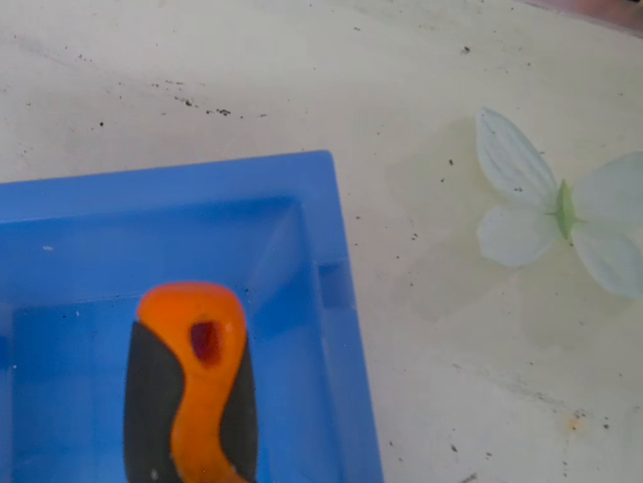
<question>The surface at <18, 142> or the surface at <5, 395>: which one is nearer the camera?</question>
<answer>The surface at <5, 395>.</answer>
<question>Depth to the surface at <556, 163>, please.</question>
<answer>28.9cm.</answer>
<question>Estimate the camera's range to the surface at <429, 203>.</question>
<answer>26.4cm.</answer>
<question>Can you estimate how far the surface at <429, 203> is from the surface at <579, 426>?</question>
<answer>12.4cm.</answer>
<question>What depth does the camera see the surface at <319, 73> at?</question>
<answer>26.8cm.</answer>
